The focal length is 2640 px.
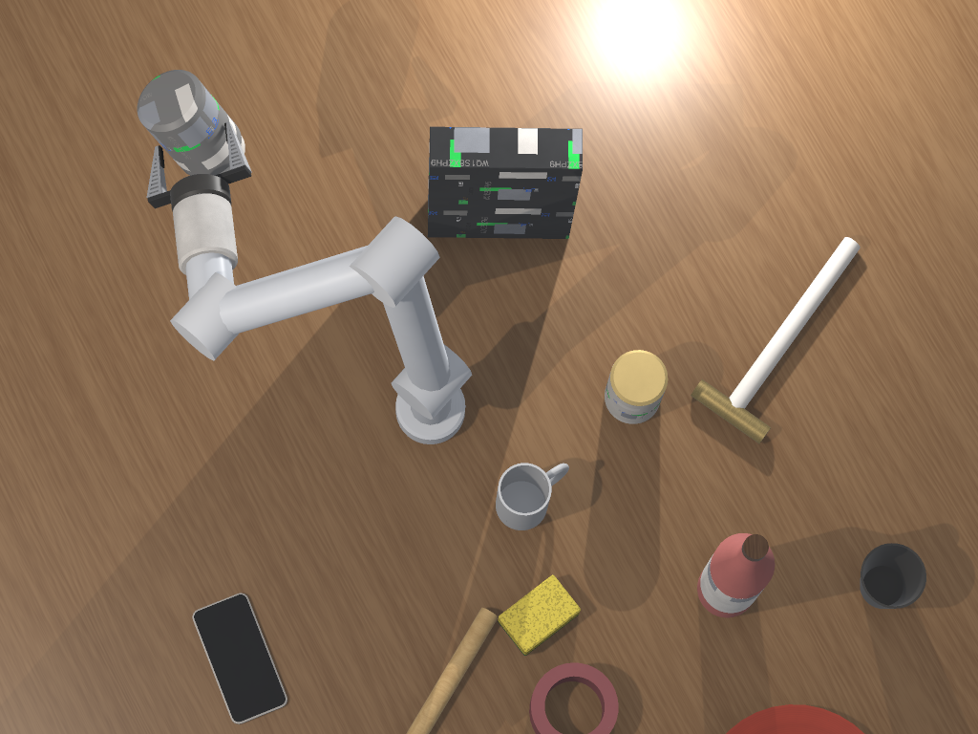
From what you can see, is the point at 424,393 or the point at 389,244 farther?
the point at 424,393

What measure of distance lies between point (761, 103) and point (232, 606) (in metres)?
0.985

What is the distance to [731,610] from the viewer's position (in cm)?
335.6

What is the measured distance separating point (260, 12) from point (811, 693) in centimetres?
117.5

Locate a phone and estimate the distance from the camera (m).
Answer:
(240, 658), 3.376 m

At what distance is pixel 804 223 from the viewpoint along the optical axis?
11.653ft

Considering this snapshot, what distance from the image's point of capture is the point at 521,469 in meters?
3.380

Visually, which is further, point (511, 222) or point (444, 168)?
point (511, 222)

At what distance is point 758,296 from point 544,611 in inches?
20.44

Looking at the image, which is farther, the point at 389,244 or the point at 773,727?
the point at 773,727

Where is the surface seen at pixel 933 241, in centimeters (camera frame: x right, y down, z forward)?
(59.7, -16.9, 355.1)

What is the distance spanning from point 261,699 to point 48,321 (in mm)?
577

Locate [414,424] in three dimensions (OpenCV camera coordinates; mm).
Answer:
(-96, 75, 3431)

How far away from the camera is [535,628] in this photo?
3370 millimetres

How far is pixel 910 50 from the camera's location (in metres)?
3.618

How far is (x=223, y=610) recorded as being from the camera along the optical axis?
3.391 meters

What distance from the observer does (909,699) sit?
3.397 metres

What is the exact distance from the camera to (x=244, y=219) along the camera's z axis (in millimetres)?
3529
